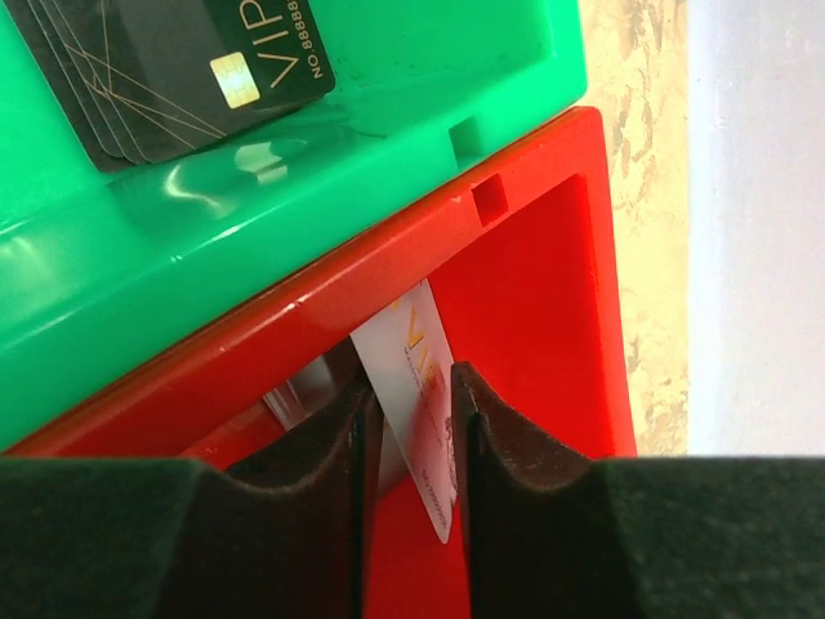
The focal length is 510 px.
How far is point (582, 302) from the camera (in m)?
0.119
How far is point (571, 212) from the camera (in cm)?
10.5
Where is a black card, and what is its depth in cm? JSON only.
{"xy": [194, 71], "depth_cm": 11.4}
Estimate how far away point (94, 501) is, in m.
0.033
